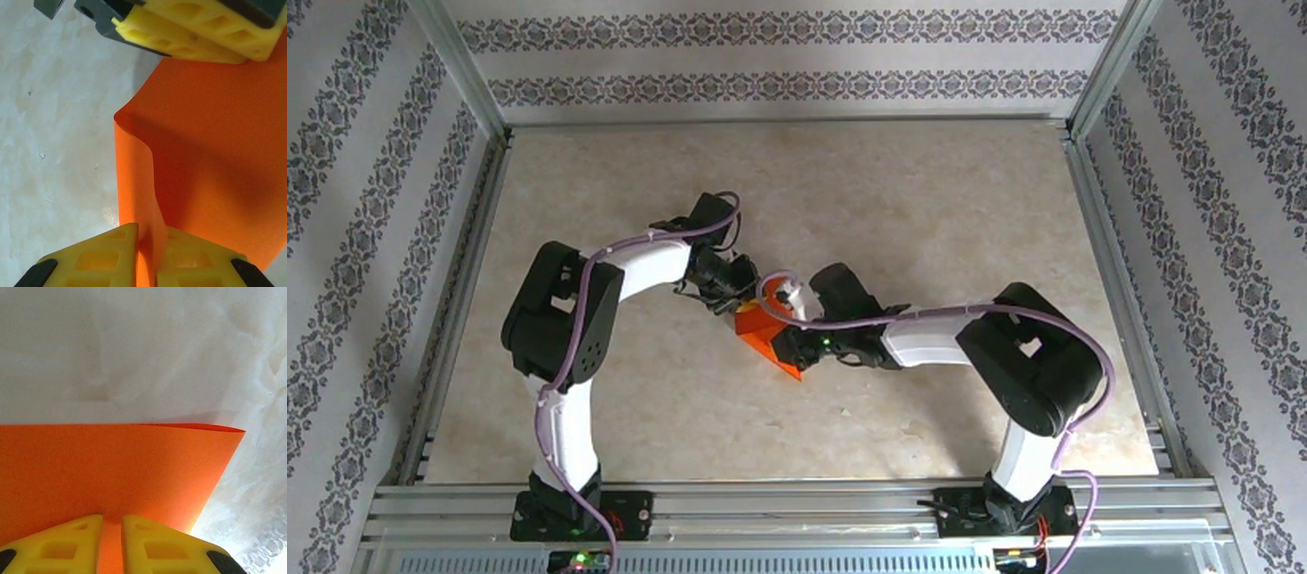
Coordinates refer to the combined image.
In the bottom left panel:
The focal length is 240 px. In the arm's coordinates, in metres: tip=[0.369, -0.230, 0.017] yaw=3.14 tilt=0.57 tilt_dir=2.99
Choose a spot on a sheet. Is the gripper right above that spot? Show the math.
Sheet: pixel (100, 472)
Going straight down, the gripper lands at: (108, 522)
Offset right in the image ≈ -0.004 m
Offset up in the image ≈ 0.027 m
Image right, in the arm's axes = (cos(yaw), sin(yaw)) = (cos(3.14), sin(3.14)) = (-1.000, 0.002)
Image up, in the arm's axes = (-sin(yaw), cos(yaw)) = (-0.002, -1.000)
Move = offset right * image right + offset up * image up = -0.004 * (-1.000, 0.002) + 0.027 * (-0.002, -1.000) = (0.004, -0.027) m
Goal = tip + move = (0.369, -0.230) + (0.004, -0.027) = (0.373, -0.257) m
Distance to move = sqrt(0.004^2 + (-0.027)^2) = 0.027 m
Lined up (within 0.02 m)? 0.027 >= 0.02, so no
